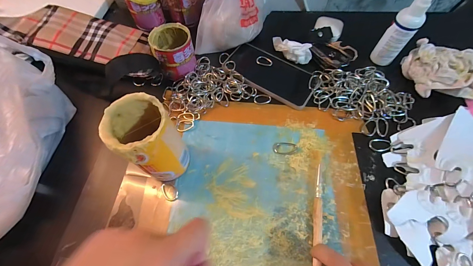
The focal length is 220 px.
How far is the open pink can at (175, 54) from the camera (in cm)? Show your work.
Edges: (164, 23), (182, 77)
True span ≈ 9.8 cm
Span in the image = sqrt((182 - 164)^2 + (77 - 23)^2) = 57 px
Depth = focal length * true span / span in the image = 220 * 9.8 / 57 = 37.8 cm
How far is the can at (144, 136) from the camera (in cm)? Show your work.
Edges: (117, 99), (171, 180)
True span ≈ 12.2 cm
Span in the image = sqrt((171 - 117)^2 + (180 - 99)^2) = 97 px
Depth = focal length * true span / span in the image = 220 * 12.2 / 97 = 27.7 cm
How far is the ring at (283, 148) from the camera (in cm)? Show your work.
Edges: (272, 147), (298, 149)
True span ≈ 3.9 cm
Span in the image = sqrt((298 - 272)^2 + (149 - 147)^2) = 26 px
Depth = focal length * true span / span in the image = 220 * 3.9 / 26 = 33.0 cm
